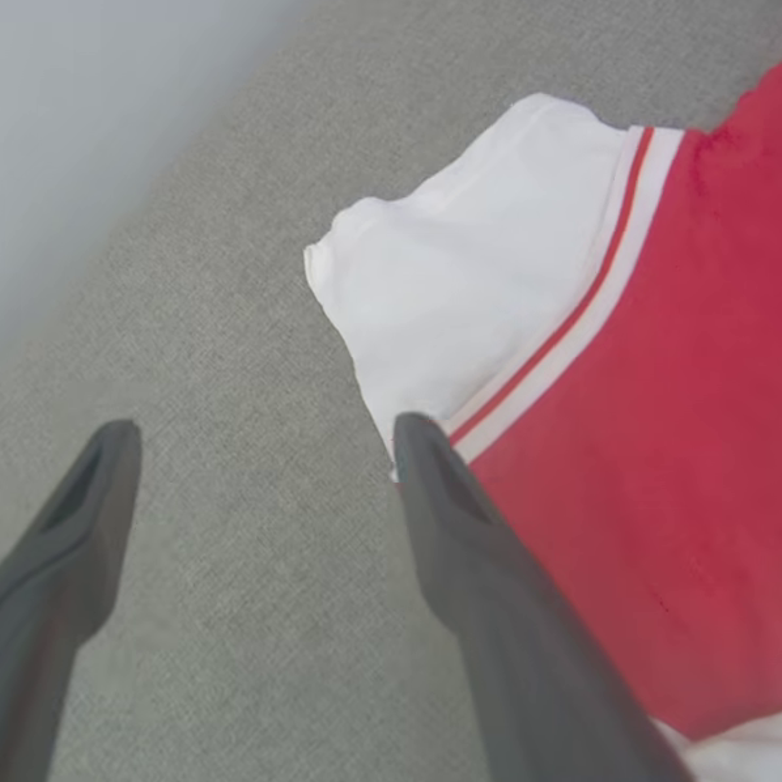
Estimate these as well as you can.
Work out how long the white sleeve at (433, 280) is. (in centimeters)
=> It comes to about 12.9 centimetres.
